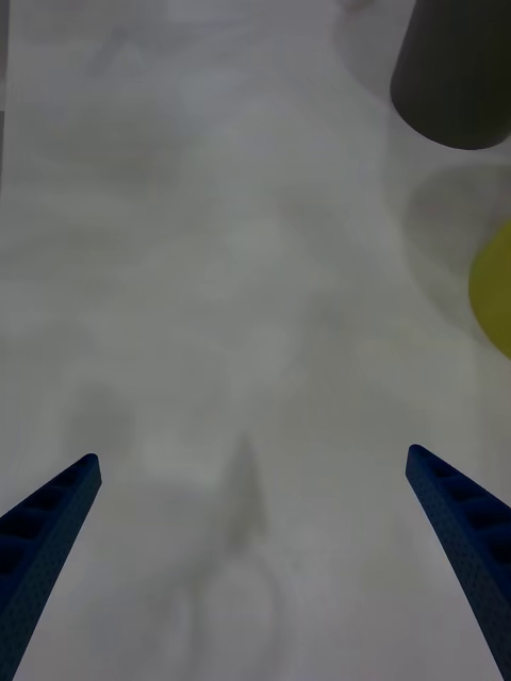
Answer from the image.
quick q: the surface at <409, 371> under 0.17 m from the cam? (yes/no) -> No
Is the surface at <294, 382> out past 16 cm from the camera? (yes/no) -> Yes
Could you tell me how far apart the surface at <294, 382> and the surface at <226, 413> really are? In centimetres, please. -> 6 cm
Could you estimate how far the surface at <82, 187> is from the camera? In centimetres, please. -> 40 cm
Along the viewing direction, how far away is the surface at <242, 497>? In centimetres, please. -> 31 cm
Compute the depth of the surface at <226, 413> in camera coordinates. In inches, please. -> 13 in
